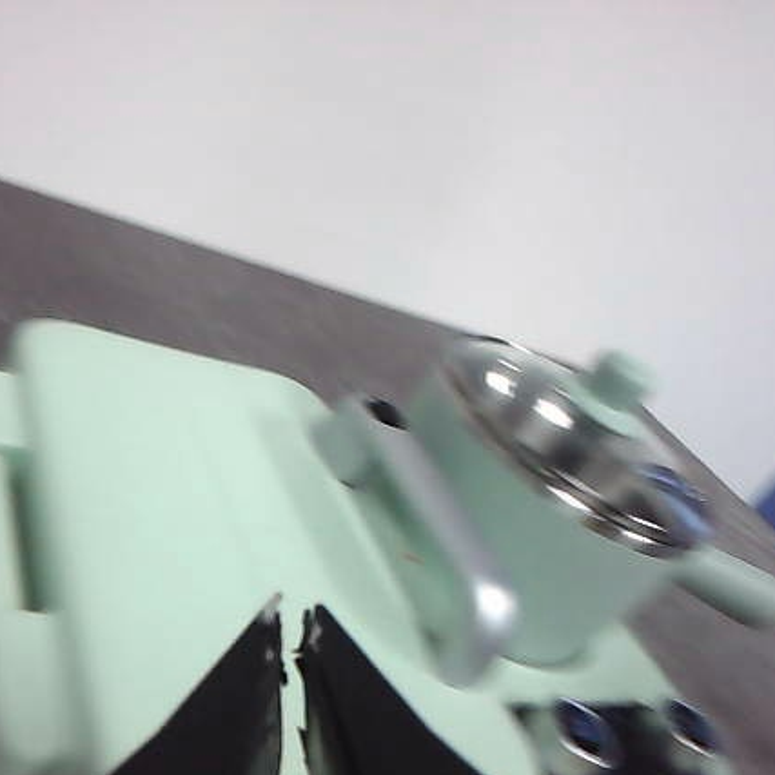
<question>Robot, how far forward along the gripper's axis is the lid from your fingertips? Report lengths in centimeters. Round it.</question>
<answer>26</answer>
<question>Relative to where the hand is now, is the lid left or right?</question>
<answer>right</answer>
